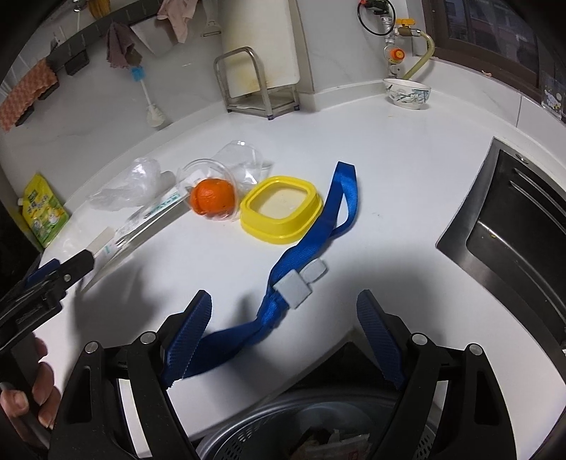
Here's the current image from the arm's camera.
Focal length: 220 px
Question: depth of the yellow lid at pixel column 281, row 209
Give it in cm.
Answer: 20.6 cm

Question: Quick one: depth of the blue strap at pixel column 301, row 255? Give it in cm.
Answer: 14.7 cm

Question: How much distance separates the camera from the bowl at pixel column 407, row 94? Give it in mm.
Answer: 327 mm

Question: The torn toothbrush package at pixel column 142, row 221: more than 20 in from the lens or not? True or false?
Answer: false

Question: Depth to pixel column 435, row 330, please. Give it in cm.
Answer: 10.8 cm

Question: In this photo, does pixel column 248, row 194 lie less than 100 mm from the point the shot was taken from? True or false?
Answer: false

